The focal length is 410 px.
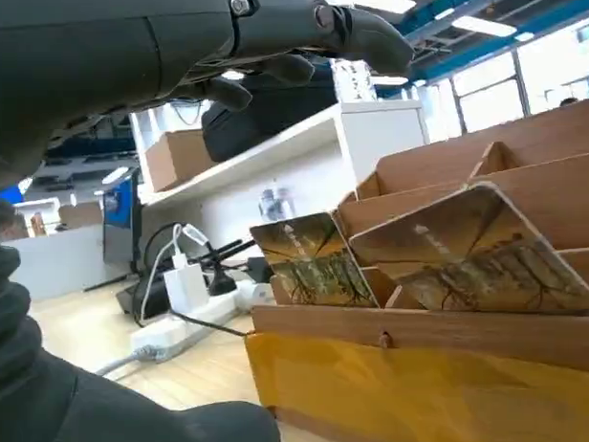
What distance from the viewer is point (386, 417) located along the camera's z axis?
0.589ft

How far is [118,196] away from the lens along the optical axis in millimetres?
1423

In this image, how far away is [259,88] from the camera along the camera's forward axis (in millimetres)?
700

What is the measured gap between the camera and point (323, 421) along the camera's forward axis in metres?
0.21

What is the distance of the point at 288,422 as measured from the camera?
23.7 cm
